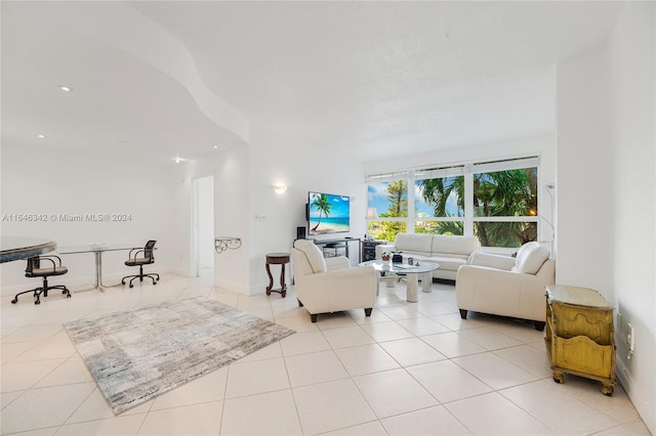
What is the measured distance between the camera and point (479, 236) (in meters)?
5.78

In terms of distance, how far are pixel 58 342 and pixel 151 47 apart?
2.99 m

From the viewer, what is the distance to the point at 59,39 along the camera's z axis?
6.12 feet

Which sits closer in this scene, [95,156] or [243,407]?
[243,407]

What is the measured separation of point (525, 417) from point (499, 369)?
555 millimetres

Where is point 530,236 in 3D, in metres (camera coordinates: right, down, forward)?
(3.80, 0.36, 5.30)

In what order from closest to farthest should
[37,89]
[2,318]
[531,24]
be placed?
[531,24] < [37,89] < [2,318]

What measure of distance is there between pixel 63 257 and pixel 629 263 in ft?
24.4

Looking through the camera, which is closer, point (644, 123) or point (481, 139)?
point (644, 123)

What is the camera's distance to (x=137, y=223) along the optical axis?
5.96m

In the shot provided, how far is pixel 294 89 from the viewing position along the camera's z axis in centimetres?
323

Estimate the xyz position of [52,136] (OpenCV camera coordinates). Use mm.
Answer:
(-3978, -1178, 4082)

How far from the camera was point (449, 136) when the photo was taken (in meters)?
5.04

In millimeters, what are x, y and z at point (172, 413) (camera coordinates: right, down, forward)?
(-989, 1250, 1799)

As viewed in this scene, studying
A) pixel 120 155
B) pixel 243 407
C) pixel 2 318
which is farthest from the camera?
pixel 120 155

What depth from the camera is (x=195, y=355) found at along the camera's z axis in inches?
100

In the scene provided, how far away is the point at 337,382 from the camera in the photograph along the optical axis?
2117mm

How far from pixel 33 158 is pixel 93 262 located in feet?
6.60

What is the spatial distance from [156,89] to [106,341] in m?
2.53

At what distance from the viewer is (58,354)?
2600mm

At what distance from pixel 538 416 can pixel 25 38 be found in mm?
4075

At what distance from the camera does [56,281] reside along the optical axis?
4.93m
